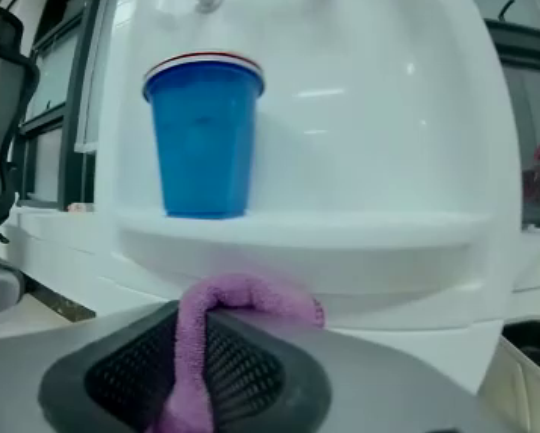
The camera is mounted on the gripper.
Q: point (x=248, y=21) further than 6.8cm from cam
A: Yes
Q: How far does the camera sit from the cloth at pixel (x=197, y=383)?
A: 9.6cm
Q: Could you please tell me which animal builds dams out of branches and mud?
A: Beavers build dams out of branches and mud.
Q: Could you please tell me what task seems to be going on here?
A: The gripper seems to be wiping a glossy white surface with a cloth.
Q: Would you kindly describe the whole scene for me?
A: A gripper with dark, textured pads holds a fuzzy purple cloth in front of a glossy white surface. A blue cup with a white and red rim sits on a ledge of that surface. Dark-framed windows or panels can be seen at the left, and part of a dark chair is at the edge.
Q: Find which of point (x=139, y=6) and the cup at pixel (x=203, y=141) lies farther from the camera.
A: Point (x=139, y=6)
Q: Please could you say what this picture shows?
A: The picture shows a gripper holding a purple cloth near a glossy white fixture with a blue cup on its ledge.
